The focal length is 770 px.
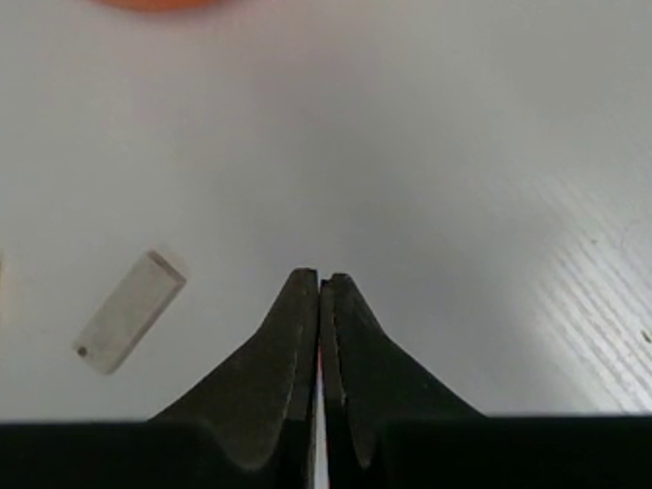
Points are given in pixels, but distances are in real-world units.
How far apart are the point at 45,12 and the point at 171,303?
15.2 cm

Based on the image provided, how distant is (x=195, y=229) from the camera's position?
0.334 metres

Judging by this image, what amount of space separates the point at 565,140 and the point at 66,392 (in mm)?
241

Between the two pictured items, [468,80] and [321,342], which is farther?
[468,80]

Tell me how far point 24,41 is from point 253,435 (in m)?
0.333

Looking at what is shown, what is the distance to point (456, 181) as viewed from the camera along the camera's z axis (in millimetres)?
308

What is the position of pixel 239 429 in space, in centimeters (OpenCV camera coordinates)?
(-0.9, 1.8, 7.7)

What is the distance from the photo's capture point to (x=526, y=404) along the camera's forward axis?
11.82 inches

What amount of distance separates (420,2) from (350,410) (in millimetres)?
260

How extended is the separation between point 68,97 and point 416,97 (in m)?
0.161

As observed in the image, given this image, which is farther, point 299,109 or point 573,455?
point 299,109

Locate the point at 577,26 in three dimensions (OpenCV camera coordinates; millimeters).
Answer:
(100, -87, 297)

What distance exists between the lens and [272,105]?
327mm

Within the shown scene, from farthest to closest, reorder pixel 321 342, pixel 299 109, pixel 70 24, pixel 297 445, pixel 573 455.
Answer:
pixel 70 24, pixel 299 109, pixel 321 342, pixel 297 445, pixel 573 455

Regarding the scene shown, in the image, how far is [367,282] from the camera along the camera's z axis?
316 mm

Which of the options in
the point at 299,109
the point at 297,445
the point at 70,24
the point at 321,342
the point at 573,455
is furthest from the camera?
the point at 70,24

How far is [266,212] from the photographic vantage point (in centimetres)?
32.7

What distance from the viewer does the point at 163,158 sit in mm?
338

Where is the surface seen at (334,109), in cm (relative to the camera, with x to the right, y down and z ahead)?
(0.4, -5.7, 32.0)

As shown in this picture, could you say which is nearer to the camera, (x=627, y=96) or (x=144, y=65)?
(x=627, y=96)

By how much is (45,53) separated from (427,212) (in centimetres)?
19.5

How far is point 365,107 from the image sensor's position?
0.317 m

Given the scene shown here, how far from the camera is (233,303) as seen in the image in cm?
32.9
